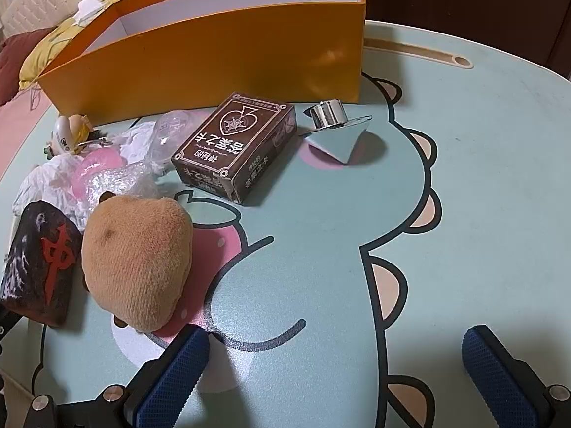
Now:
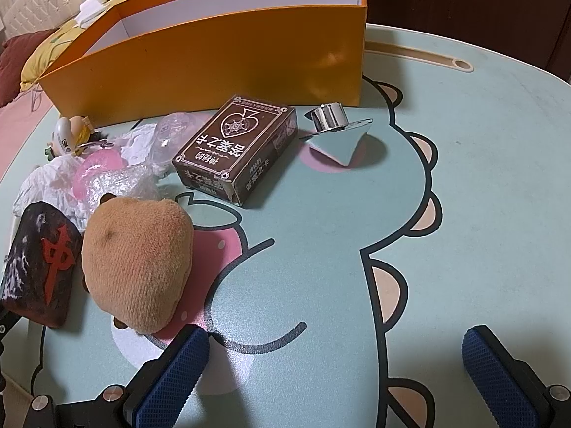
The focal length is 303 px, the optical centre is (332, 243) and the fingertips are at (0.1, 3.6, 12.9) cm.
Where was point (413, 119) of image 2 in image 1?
[413, 116]
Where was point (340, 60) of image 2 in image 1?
[339, 57]
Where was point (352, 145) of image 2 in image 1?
[351, 142]
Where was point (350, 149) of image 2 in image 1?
[349, 146]
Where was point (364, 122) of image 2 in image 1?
[363, 119]
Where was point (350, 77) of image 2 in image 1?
[349, 74]
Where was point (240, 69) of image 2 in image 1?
[239, 67]
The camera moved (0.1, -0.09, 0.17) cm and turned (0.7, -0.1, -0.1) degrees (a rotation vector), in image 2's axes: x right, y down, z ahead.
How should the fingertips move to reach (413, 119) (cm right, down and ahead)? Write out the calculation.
In image 1: (413, 116)
Lens distortion: too large to triangulate
Depth ≈ 16.5 cm
Right of the camera ≈ 4.9 cm
Down from the camera ≈ -7.4 cm
From the fingertips = (right, down, depth) − fingertips = (4.9, -7.4, 16.5) − (0.1, 3.6, 12.9) = (4.8, -11.0, 3.6) cm
Would the fingertips close on that exact spot? no
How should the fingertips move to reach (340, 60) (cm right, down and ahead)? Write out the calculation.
In image 1: (339, 57)
Lens distortion: too large to triangulate
Depth ≈ 13.8 cm
Right of the camera ≈ 0.4 cm
Down from the camera ≈ -9.6 cm
From the fingertips = (right, down, depth) − fingertips = (0.4, -9.6, 13.8) − (0.1, 3.6, 12.9) = (0.3, -13.2, 0.9) cm
Would the fingertips close on that exact spot? no
